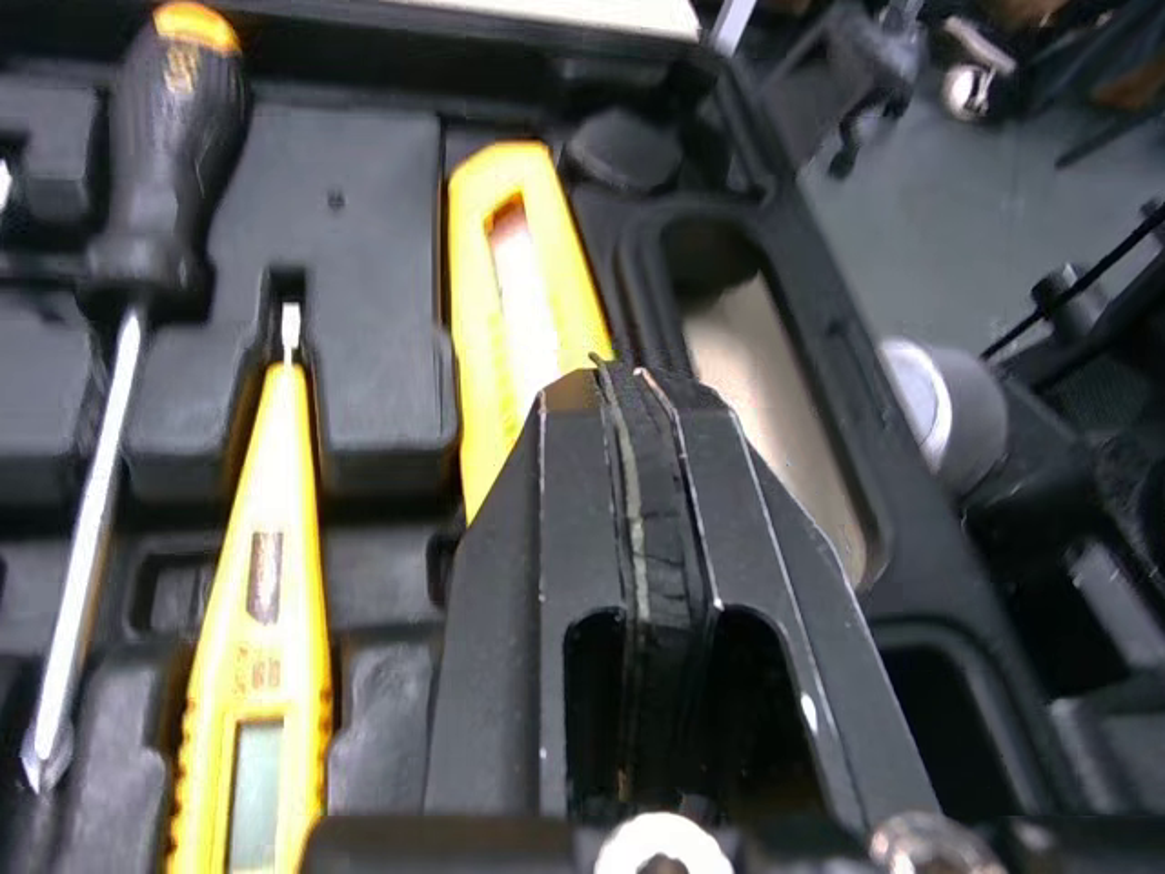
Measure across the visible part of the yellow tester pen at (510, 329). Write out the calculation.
Physical span ≈ 2.7 cm
Endpoints: (454, 333), (605, 323)
Span in pixels = √((605 - 454)² + (333 - 323)²) = 151 px
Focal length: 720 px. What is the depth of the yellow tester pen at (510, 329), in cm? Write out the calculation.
Distance from the camera = focal length · physical span / span in pixels = 720 · 2.7 / 151 = 12.9 cm
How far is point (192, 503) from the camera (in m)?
0.109
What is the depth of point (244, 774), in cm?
8.5
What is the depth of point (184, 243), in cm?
12.8
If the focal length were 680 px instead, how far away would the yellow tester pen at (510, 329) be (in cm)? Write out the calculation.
Distance from the camera = focal length · physical span / span in pixels = 680 · 2.7 / 151 = 12.2 cm
